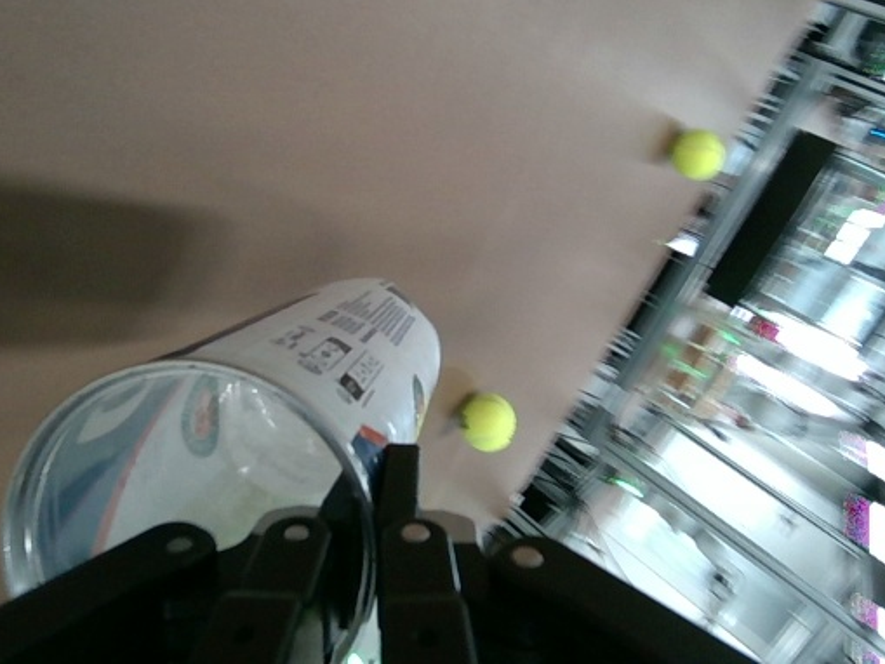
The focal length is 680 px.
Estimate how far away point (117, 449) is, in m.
0.172
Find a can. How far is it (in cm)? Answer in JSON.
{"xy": [230, 430], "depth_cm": 20.6}
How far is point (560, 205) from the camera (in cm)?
71.9
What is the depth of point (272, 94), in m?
0.328
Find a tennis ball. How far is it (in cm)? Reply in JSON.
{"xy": [489, 421], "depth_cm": 80.0}
